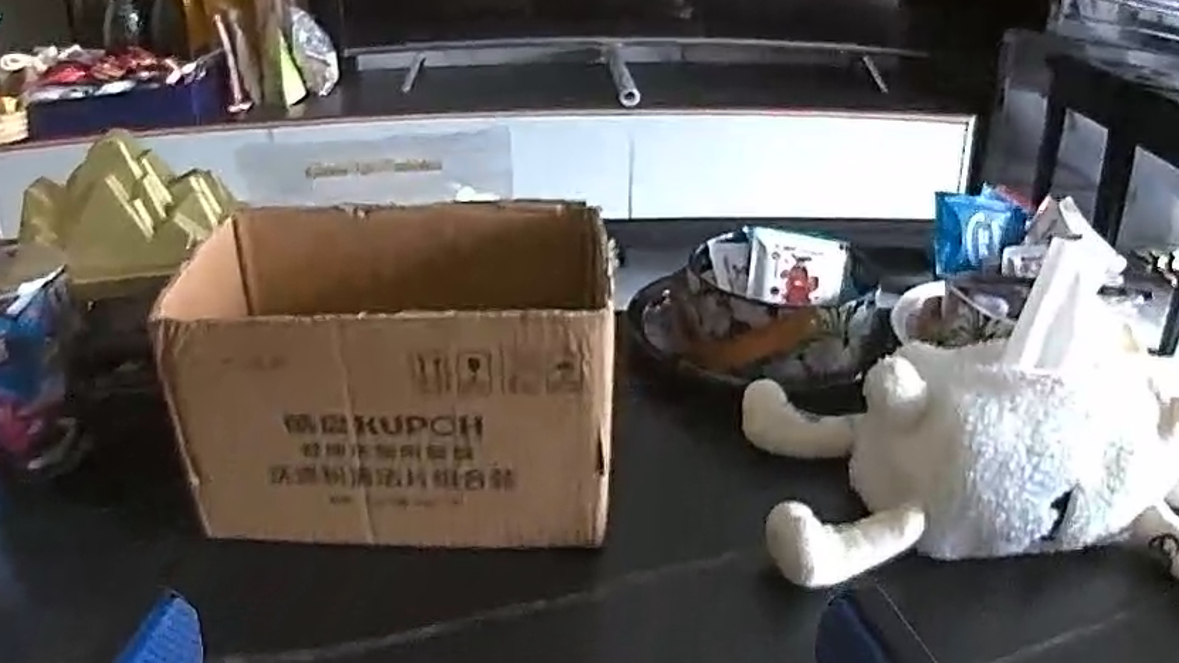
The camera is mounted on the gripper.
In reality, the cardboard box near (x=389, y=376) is 23.4 cm wide.
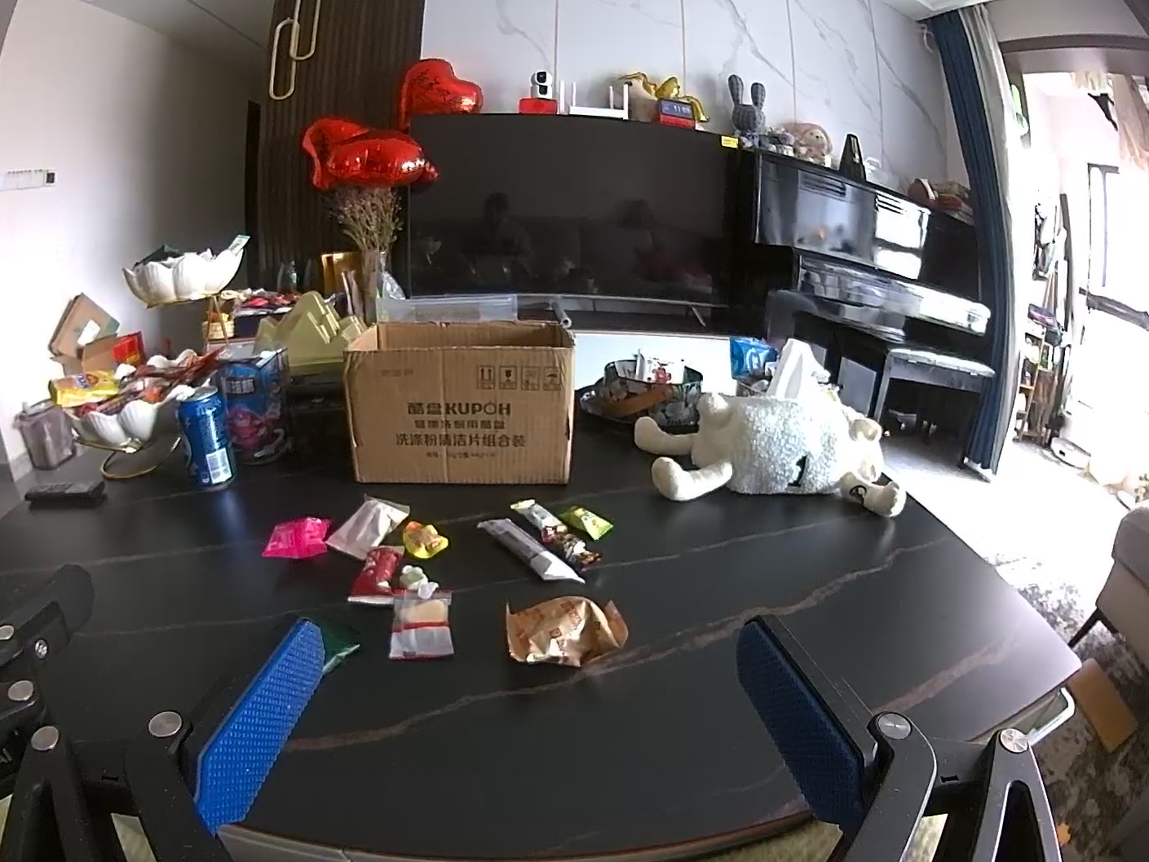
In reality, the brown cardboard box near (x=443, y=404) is 23.3 cm wide.
